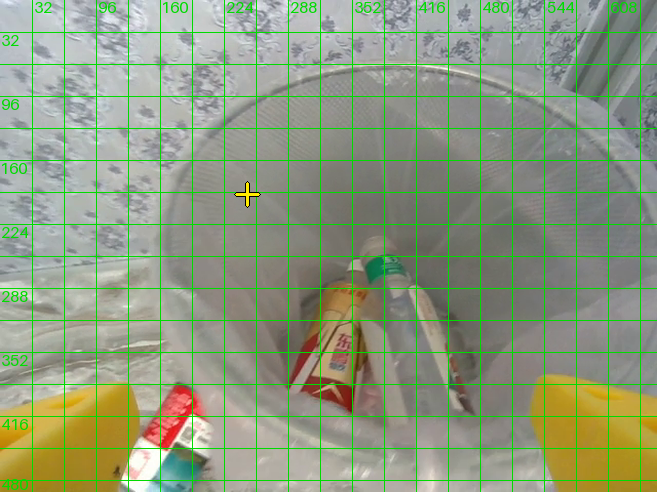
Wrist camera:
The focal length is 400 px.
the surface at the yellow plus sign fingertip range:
0.21 metres.
